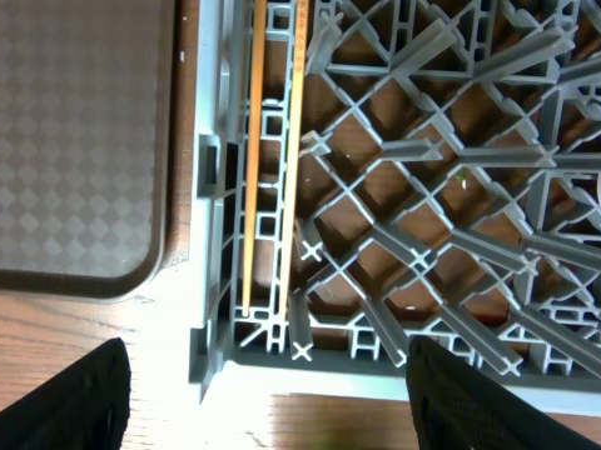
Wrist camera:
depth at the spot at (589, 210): 279 mm.
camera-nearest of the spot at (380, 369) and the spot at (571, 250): The spot at (571, 250).
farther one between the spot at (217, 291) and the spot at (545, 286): The spot at (545, 286).
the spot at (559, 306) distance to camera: 294 mm.
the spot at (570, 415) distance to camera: 325 mm.
